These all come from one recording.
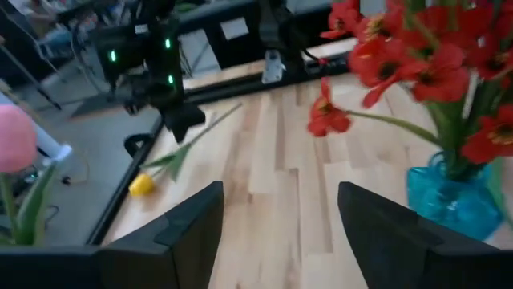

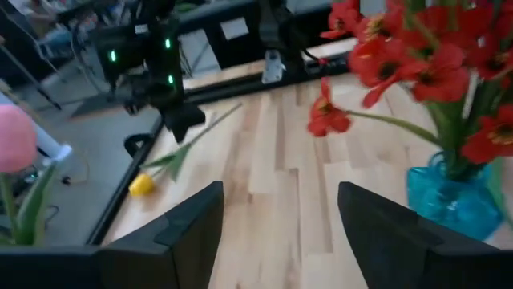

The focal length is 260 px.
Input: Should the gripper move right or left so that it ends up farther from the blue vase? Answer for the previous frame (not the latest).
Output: left
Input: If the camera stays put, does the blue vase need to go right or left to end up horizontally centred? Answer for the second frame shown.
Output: left
